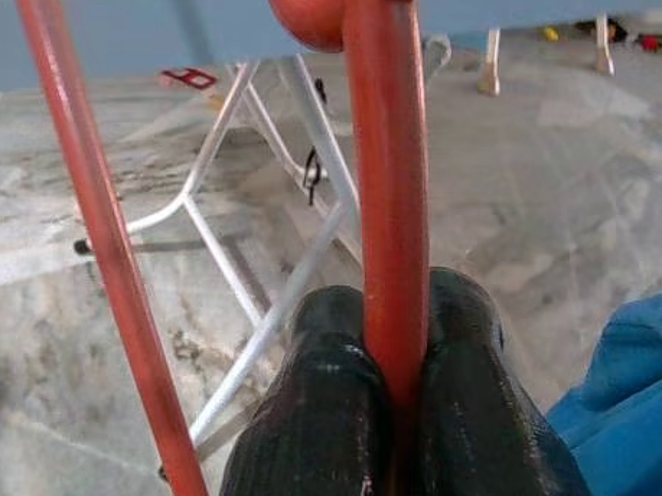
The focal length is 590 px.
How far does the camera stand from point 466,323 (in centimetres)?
7.4

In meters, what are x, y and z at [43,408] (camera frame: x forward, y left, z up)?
(0.902, 0.449, -0.253)

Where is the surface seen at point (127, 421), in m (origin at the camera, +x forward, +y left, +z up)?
(0.900, 0.319, -0.273)

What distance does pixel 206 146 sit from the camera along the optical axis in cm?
102.8

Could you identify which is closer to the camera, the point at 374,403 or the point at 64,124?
the point at 374,403

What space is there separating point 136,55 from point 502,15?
0.682ft

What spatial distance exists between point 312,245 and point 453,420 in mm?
739

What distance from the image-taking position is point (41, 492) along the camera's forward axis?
0.81 m

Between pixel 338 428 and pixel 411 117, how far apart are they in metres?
0.04

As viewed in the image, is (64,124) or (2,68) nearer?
(64,124)

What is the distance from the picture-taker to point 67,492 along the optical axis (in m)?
0.82

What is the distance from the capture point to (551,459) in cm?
5.7

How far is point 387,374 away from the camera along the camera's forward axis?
0.07m

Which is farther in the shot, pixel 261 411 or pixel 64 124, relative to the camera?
pixel 64 124

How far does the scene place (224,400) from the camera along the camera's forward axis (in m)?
0.87

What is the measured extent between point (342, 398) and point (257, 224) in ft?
4.00

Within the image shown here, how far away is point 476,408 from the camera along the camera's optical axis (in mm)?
60

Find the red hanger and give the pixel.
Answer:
(387, 156)
